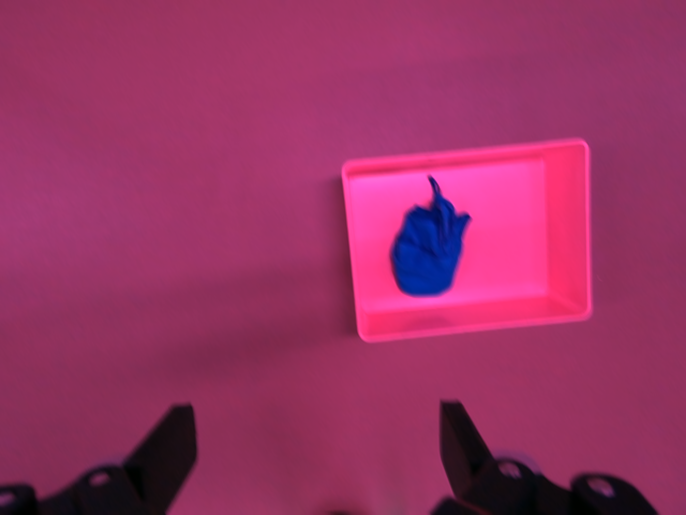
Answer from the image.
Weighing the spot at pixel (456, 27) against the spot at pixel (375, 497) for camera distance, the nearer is the spot at pixel (456, 27).
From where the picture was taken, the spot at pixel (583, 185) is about 21.3 in away.
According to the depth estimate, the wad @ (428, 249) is 24.4 in from the camera.
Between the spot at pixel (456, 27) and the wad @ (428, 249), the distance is 12.8 in.
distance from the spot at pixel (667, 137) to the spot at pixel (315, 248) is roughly 22.0 in
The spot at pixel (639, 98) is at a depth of 24.1 in.
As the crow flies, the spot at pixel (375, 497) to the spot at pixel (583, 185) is 23.4 in.
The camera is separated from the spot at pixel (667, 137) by 24.5 in.
